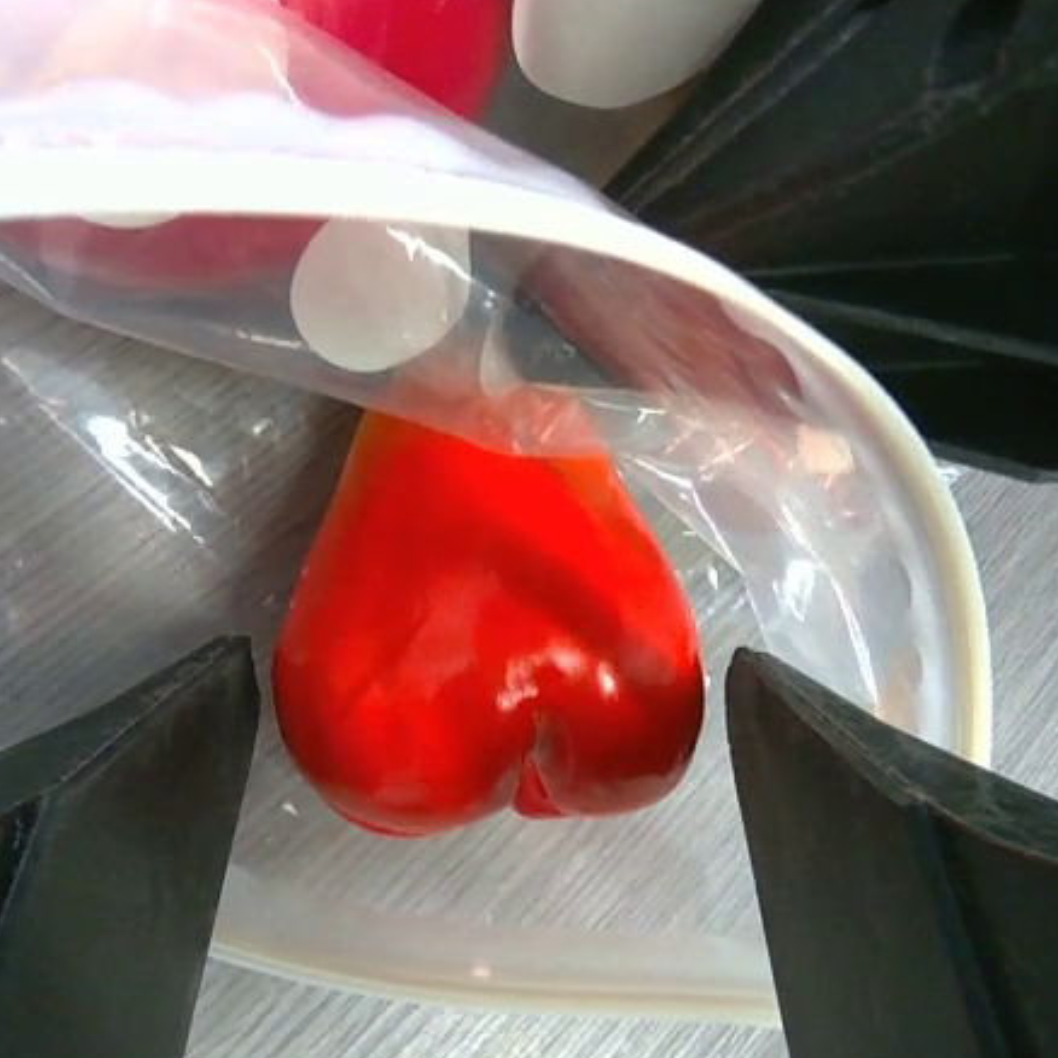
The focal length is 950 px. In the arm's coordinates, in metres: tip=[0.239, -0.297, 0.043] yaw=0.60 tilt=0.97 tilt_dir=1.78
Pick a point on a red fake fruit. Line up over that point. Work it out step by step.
Red fake fruit: at (489, 648)
Going straight down, the gripper lands at: (488, 662)
Gap right in the picture: about -0.010 m
Gap up in the picture: about 0.005 m
Picture right, in the arm's axes = (cos(yaw), sin(yaw)) = (cos(0.60), sin(0.60)) = (0.825, 0.565)
Picture up, in the arm's axes = (-sin(yaw), cos(yaw)) = (-0.565, 0.825)
Move = gap right * picture right + gap up * picture up = -0.010 * (0.825, 0.565) + 0.005 * (-0.565, 0.825) = (-0.011, -0.002) m
New position = tip + move = (0.239, -0.297) + (-0.011, -0.002) = (0.228, -0.299) m
Length of the move = sqrt((-0.011)^2 + (-0.002)^2) = 0.011 m
Lined up already (within 0.02 m)? 0.011 < 0.02, so yes
